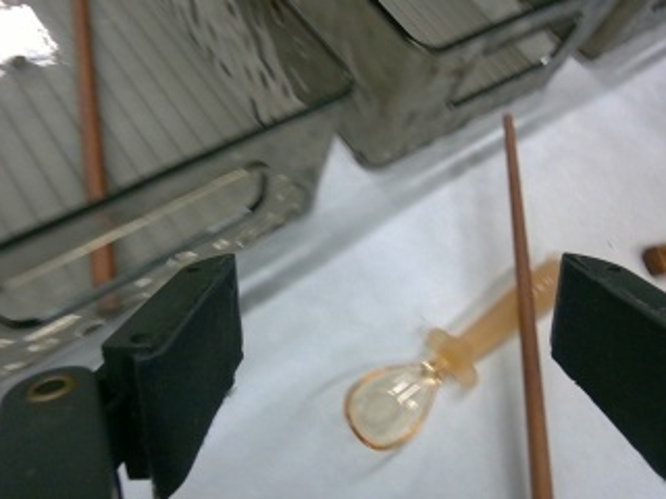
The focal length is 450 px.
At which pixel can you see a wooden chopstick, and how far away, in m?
[525,312], 0.192 m

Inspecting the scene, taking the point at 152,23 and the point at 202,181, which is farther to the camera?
the point at 152,23

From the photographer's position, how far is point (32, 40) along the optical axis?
219 millimetres

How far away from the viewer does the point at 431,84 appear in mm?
175

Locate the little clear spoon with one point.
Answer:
(400, 400)

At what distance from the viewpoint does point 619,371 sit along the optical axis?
0.08m

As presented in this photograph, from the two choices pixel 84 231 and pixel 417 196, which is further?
pixel 417 196

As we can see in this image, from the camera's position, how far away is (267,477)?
0.16m

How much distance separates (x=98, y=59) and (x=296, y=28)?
0.392 feet

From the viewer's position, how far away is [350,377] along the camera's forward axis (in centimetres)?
17.9

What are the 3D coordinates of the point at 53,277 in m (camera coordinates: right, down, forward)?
(-0.103, 0.010, 0.174)

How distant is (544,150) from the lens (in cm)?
25.2

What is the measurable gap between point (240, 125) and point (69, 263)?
9.4 cm

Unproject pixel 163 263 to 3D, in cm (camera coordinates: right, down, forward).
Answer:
(-5.7, 0.5, 15.6)

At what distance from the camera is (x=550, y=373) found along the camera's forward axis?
19.4 cm

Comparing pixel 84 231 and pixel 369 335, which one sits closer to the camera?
pixel 84 231

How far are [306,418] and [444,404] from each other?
0.06 metres

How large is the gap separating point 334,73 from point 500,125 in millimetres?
143

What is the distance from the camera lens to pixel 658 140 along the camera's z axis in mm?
275
